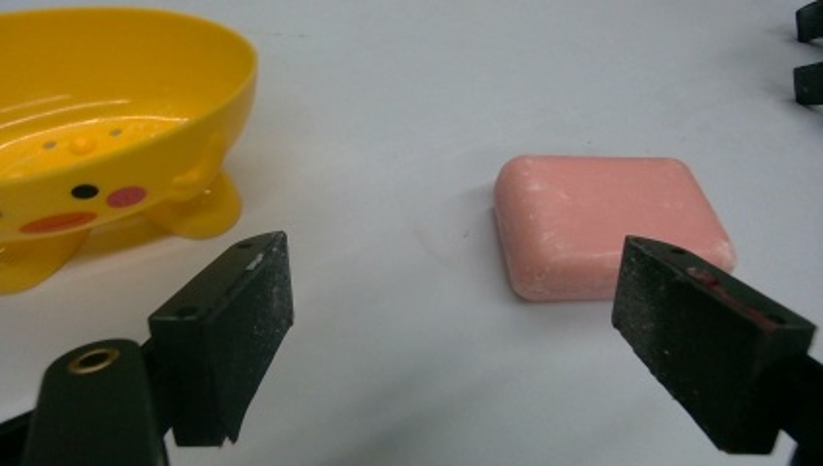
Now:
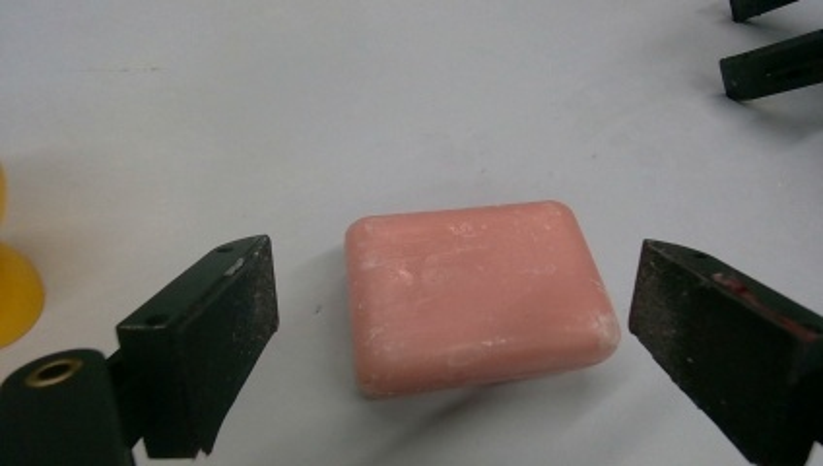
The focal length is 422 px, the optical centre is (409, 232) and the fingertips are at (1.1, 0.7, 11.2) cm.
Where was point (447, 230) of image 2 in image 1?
[593, 169]
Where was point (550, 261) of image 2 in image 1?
[677, 199]
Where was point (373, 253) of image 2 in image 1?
[537, 180]
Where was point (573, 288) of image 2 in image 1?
[698, 220]
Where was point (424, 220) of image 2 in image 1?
[573, 160]
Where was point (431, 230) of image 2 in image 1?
[580, 168]
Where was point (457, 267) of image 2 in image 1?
[605, 196]
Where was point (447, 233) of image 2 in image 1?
[593, 172]
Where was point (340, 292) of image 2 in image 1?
[486, 220]
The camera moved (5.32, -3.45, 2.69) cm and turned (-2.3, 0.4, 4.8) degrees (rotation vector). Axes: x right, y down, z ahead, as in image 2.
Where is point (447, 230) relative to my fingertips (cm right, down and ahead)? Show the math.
Match in image 1: (593, 169)
Lens distortion: small
Without the rotation = (593, 169) rotated by (2.3, -0.4, -4.8) degrees = (584, 137)
Shift in x = 584 - 447 = 137 px
Pixels from centre = 584 - 409 = 175 px
Depth = (focal length · move right - pixels from centre · move ahead) / shift = (422 · 5.32 - 175 · 2.69) / 137 = (2245.04 - 470.75) / 137 = 1774.29 / 137 = 13.0 cm
Right of the camera = (x - centre x) · depth / focal length = (447 - 409) · 13.0 / 422 = 1.2 cm
Down from the camera = (y - centre y) · depth / focal length = (230 - 232) · 13.0 / 422 = -0.1 cm
Offset = (right, down, depth) - fingertips = (1.2, -0.1, 13.0) - (1.1, 0.7, 11.2) = (0.1, -0.8, 1.8) cm
Would the fingertips close on that exact spot? no
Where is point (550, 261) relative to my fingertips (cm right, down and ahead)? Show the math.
Match in image 1: (677, 199)
Lens distortion: small
Without the rotation = (677, 199) rotated by (2.3, -0.4, -4.8) degrees = (670, 160)
Shift in x = 670 - 550 = 120 px
Pixels from centre = 670 - 409 = 261 px
Depth = (focal length · move right - pixels from centre · move ahead) / shift = (422 · 5.32 - 261 · 2.69) / 120 = (2245.04 - 702.09) / 120 = 1542.95 / 120 = 12.9 cm
Right of the camera = (x - centre x) · depth / focal length = (550 - 409) · 12.9 / 422 = 4.3 cm
Down from the camera = (y - centre y) · depth / focal length = (261 - 232) · 12.9 / 422 = 0.9 cm
Offset = (right, down, depth) - fingertips = (4.3, 0.9, 12.9) - (1.1, 0.7, 11.2) = (3.2, 0.2, 1.7) cm
Would the fingertips close on that exact spot? no
